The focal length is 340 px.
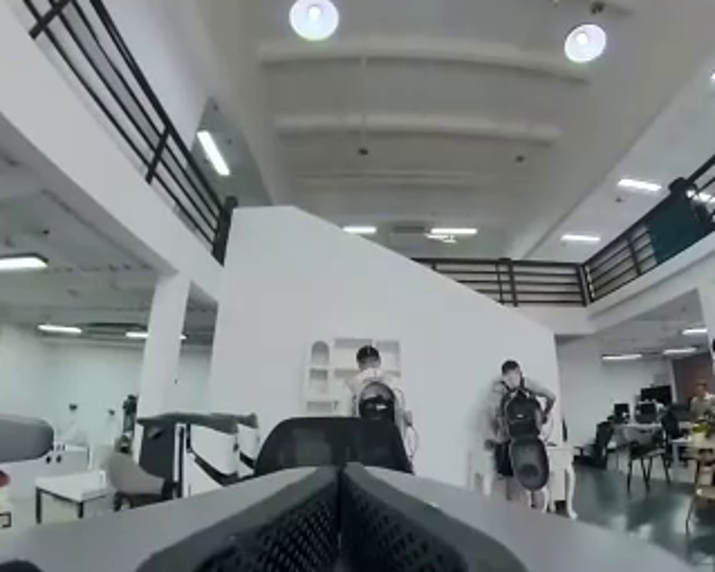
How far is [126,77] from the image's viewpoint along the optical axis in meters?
2.503

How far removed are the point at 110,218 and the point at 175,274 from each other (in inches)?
46.94

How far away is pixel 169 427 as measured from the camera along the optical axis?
2304mm

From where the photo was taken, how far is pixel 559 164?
6949 millimetres

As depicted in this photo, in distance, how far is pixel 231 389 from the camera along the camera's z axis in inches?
152.79

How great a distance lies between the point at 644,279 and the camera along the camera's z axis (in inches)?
178.03

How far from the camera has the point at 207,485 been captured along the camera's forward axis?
2225 mm

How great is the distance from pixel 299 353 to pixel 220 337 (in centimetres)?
108.9

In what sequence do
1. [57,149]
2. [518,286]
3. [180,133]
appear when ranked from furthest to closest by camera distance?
[518,286] → [180,133] → [57,149]

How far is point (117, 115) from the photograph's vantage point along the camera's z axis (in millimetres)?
2471

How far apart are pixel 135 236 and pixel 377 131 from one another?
5.730m

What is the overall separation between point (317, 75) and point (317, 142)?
164.4 cm

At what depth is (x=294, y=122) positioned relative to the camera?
6780mm

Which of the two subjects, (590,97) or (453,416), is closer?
(453,416)

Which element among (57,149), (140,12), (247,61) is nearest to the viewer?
(57,149)

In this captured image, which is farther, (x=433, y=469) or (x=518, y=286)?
(x=518, y=286)

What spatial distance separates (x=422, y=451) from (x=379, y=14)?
6.407 meters

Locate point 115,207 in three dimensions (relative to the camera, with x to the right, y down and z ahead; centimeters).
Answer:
(-187.3, -62.4, 225.4)

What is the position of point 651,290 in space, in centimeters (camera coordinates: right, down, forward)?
(471.6, 3.8, 449.1)

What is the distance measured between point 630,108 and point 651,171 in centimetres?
206.3

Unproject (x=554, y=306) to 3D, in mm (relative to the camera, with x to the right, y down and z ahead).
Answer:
(3937, 383, 6245)

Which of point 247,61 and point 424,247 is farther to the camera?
point 424,247

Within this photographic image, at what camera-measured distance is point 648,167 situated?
5.944m
